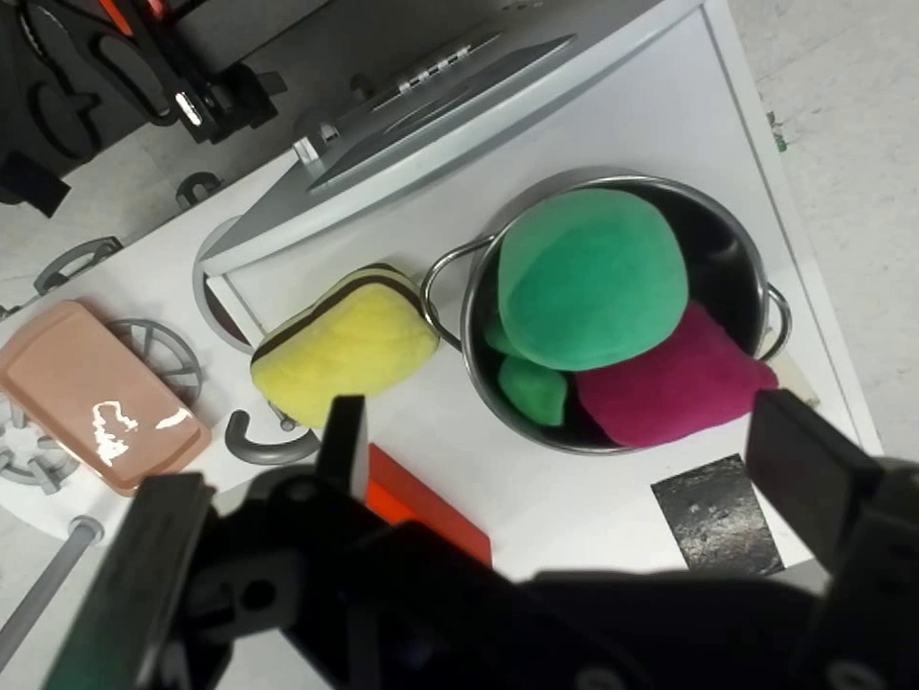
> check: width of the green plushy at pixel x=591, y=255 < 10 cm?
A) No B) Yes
B
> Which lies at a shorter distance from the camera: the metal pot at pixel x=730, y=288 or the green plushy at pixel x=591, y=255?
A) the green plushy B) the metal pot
A
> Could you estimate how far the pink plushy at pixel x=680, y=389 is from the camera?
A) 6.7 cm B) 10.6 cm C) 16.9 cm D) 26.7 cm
D
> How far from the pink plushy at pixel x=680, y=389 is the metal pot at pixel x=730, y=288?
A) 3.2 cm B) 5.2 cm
B
